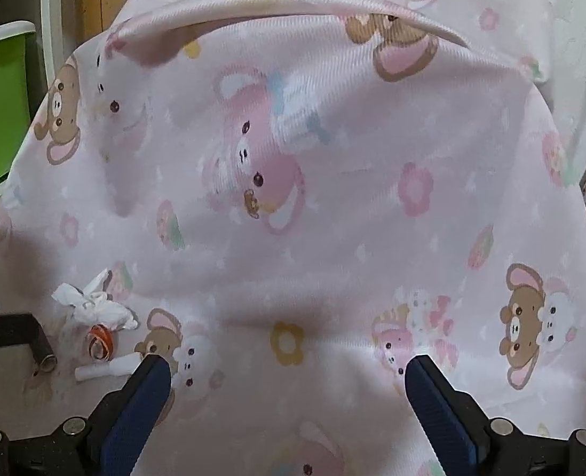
1. More than 0.14 m between the camera and the spot at (412, 387)?
nope
2. What depth would a depth sensor at the camera report for the spot at (172, 172)? Use a full sentence.
The camera is separated from the spot at (172, 172) by 0.189 m.
3. Quick sanity check: the spot at (497, 331) more than 0.4 m out from the camera?
nope
4. Which is farther from the spot the photo was taken from, the spot at (231, 449) or the spot at (477, 256)? Use a full sentence.
Comparing how far the spot at (231, 449) and the spot at (477, 256) are from the camera, the farther is the spot at (477, 256).
5. The spot at (144, 187): more than 0.4 m from the lens or not?
nope
6. Can you tell how far the spot at (346, 78) is from the camera? Use a full sentence.
The spot at (346, 78) lies at roughly 0.129 m from the camera.
7. What's the distance between the spot at (231, 449) and the spot at (412, 387)? Use a full sentence.
Taking depth into account, the spot at (231, 449) and the spot at (412, 387) are 0.112 m apart.
